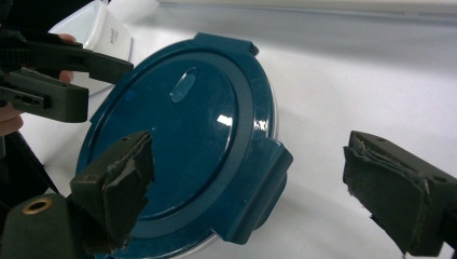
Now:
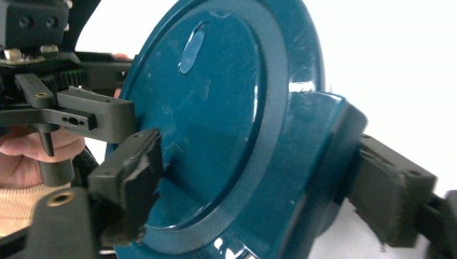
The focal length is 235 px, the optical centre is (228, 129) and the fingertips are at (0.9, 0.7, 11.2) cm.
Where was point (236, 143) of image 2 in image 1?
[212, 161]
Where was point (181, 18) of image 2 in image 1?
[174, 58]
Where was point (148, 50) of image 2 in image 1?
[140, 72]
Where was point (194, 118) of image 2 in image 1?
[180, 138]
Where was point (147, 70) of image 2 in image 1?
[137, 90]
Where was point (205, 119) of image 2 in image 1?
[189, 141]
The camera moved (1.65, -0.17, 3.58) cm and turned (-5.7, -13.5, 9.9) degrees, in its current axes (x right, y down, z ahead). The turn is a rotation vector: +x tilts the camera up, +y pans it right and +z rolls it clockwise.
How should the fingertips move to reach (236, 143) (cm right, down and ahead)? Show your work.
Same point in image 1: (212, 161)
Lens distortion: small
Corrected for the turn = (212, 161) rotated by (5.7, 13.5, -9.9) degrees = (271, 135)
Parallax in x = 271 - 236 = 35 px
Pixels from centre = 271 - 228 = 43 px
Depth = (focal length * move right - pixels from centre * move ahead) / parallax = (235 * 1.65 - 43 * 3.58) / 35 = (387.75 - 153.94) / 35 = 233.81 / 35 = 6.7 cm
Right of the camera = (x - centre x) * depth / focal length = (236 - 228) * 6.7 / 235 = 0.2 cm
Down from the camera = (y - centre y) * depth / focal length = (143 - 129) * 6.7 / 235 = 0.4 cm
From the fingertips = (right, down, depth) - fingertips = (0.2, 0.4, 6.7) - (0.9, 0.7, 11.2) = (-0.7, -0.3, -4.5) cm
Between the fingers? maybe
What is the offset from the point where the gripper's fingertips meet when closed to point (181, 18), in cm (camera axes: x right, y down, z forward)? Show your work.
Same point in image 1: (174, 58)
Lens distortion: small
Corrected for the turn = (174, 58) rotated by (5.7, 13.5, -9.9) degrees = (216, 40)
Parallax in x = 216 - 181 = 35 px
Pixels from centre = 216 - 228 = -12 px
Depth = (focal length * move right - pixels from centre * move ahead) / parallax = (235 * 1.65 - (-12) * 3.58) / 35 = (387.75 - (-42.96)) / 35 = 430.71 / 35 = 12.3 cm
Right of the camera = (x - centre x) * depth / focal length = (181 - 228) * 12.3 / 235 = -2.5 cm
Down from the camera = (y - centre y) * depth / focal length = (18 - 129) * 12.3 / 235 = -5.8 cm
From the fingertips = (right, down, depth) - fingertips = (-2.5, -5.8, 12.3) - (0.9, 0.7, 11.2) = (-3.4, -6.5, 1.1) cm
Between the fingers? no
